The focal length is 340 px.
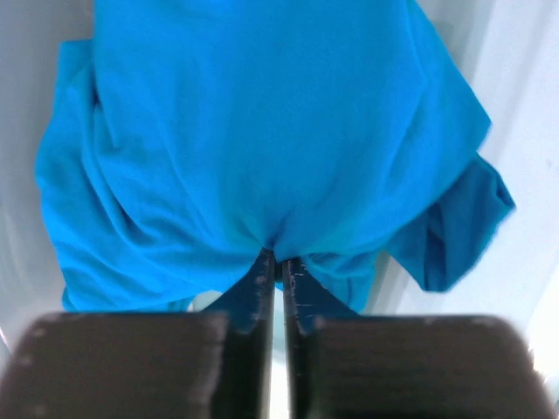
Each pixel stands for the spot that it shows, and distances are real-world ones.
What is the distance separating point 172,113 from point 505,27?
0.443 feet

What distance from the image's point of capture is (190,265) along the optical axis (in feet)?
0.539

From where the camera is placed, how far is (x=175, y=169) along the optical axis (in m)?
0.142

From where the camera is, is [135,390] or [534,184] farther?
[534,184]

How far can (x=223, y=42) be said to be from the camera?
0.127m

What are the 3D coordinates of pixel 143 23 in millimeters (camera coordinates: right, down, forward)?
(-55, -74, 133)

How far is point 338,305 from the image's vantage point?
0.084m

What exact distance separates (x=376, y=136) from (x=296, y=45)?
42 millimetres

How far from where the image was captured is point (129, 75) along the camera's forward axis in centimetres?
14.0

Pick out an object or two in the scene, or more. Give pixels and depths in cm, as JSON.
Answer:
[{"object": "bright blue t-shirt", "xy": [261, 131], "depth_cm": 12.8}]

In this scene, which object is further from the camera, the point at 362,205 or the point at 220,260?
the point at 220,260

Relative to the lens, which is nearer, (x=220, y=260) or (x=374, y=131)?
(x=374, y=131)

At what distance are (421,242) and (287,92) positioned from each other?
0.081 meters

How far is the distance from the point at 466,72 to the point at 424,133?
49mm

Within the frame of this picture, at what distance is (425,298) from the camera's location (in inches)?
6.95

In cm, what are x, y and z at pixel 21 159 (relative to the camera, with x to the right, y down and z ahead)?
(-13.8, -2.8, 17.9)

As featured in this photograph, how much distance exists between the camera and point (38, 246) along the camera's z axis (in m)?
0.194

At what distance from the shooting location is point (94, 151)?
15.8 cm
